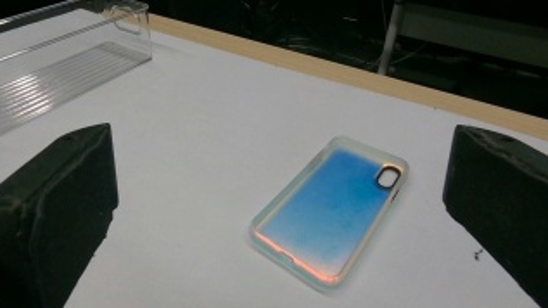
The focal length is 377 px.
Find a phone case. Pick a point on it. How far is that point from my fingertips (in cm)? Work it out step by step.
Where the fingertips would meet: at (276, 139), depth ≈ 11.2 cm
Phone case: at (331, 209), depth ≈ 29.6 cm
Forward = object depth - fingertip depth = 29.6 - 11.2 = 18.4 cm
Right of the fingertips ≈ 5.8 cm
Down from the fingertips ≈ 6.7 cm
Distance = √(forward² + right² + down²) = √(18.4² + 5.8² + 6.7²) = 20.4 cm
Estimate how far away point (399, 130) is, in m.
0.39
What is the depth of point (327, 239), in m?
0.27
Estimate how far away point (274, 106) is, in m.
0.42
